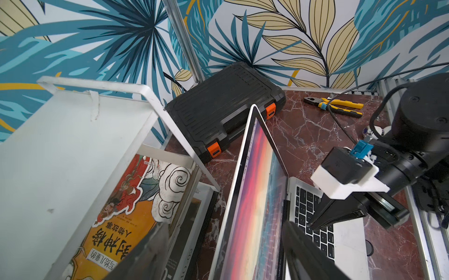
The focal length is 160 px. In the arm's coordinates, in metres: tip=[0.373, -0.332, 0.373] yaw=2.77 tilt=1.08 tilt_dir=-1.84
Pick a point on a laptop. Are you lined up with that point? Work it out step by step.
Laptop: pixel (270, 198)
Spot straight below the gripper: (234, 235)
Gap right in the image ~ 0.042 m
Gap up in the image ~ 0.050 m
Image right, in the arm's axes = (cos(yaw), sin(yaw)) = (cos(2.77), sin(2.77)) = (-0.932, 0.363)
Image up, in the arm's axes = (-sin(yaw), cos(yaw)) = (-0.363, -0.932)
Move = gap right * image right + gap up * image up = 0.042 * (-0.932, 0.363) + 0.050 * (-0.363, -0.932) = (-0.057, -0.031) m
Target = tip + move = (0.373, -0.332) + (-0.057, -0.031) = (0.316, -0.363) m
Length of the move = sqrt((-0.057)**2 + (-0.031)**2) = 0.065 m
Lined up (within 0.02 m)? 0.065 >= 0.02, so no
